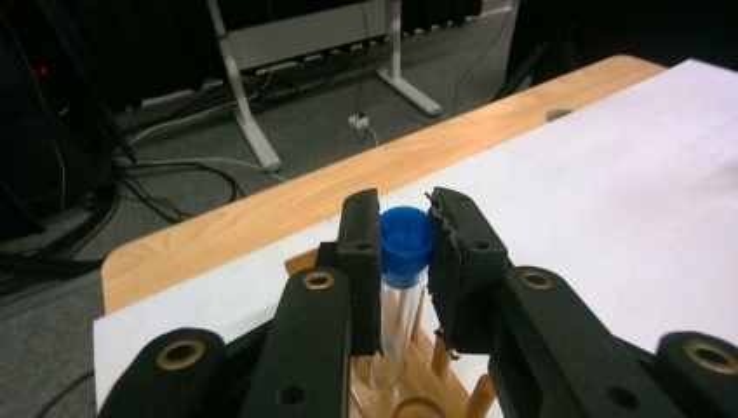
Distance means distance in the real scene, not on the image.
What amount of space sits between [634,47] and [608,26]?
12.6 centimetres

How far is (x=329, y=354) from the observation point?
5.3 centimetres

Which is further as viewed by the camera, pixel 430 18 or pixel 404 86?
pixel 430 18

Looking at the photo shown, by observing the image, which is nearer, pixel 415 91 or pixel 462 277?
pixel 462 277

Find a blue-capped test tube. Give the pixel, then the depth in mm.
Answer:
(402, 262), 93 mm

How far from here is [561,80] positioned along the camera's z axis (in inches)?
22.26

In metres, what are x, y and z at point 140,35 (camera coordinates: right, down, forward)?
(-1.009, -0.770, 1.661)

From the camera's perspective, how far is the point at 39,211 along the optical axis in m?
1.17

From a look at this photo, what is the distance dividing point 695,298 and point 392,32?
1.64m

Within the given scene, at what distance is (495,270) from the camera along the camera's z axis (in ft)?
0.24

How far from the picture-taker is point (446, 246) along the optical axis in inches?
3.32

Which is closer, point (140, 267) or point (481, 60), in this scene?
point (140, 267)

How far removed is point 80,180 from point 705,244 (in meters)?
1.47

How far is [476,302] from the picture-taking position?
76 millimetres

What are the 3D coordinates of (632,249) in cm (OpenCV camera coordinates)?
(21.8, 3.4, 30.8)

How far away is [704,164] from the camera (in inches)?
15.04

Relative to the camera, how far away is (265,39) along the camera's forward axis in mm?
1522

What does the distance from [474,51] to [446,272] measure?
7.557ft
